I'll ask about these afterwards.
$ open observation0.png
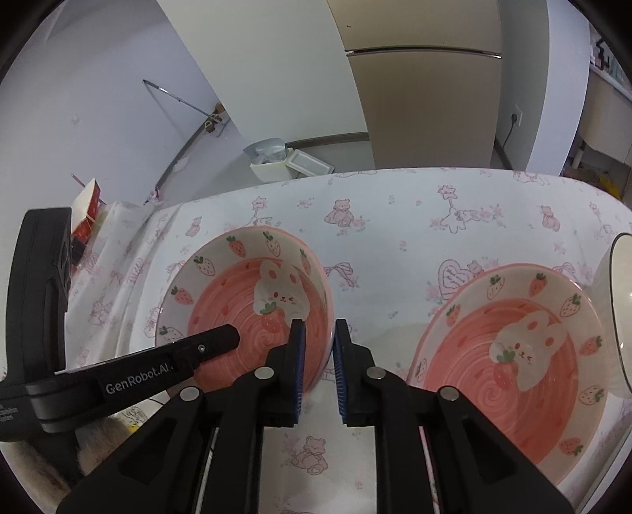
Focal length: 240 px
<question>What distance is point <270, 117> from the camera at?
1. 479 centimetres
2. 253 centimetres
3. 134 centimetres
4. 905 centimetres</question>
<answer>3</answer>
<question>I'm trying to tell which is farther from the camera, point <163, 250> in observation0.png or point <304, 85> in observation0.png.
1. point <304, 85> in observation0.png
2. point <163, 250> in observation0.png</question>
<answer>1</answer>
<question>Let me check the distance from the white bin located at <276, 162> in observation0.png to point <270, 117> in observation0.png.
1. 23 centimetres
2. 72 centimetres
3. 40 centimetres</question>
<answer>3</answer>
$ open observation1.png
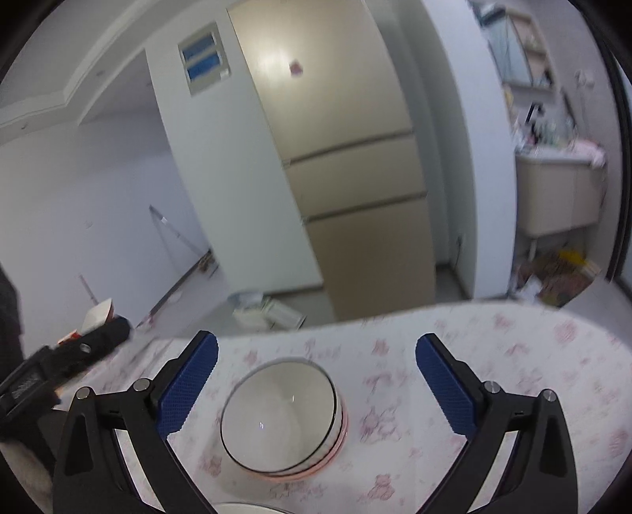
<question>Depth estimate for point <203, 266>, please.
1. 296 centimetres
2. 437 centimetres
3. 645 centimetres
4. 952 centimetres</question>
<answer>1</answer>
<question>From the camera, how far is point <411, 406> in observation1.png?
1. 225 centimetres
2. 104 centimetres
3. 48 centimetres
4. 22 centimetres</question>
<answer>4</answer>
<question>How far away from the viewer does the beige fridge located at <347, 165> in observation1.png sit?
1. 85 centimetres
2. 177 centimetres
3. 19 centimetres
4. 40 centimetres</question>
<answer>1</answer>
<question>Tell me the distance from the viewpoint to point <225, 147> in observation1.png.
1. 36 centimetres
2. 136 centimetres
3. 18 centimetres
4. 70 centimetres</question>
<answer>2</answer>
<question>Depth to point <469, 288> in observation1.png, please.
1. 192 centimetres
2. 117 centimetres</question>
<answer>2</answer>
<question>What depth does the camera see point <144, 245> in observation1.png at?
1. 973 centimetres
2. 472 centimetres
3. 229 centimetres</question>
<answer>3</answer>
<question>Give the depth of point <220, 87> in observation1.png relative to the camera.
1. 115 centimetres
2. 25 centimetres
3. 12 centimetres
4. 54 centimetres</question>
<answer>1</answer>
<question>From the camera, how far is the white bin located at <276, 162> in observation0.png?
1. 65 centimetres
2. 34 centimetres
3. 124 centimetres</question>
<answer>3</answer>
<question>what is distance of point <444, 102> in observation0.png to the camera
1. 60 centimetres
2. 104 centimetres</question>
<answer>1</answer>
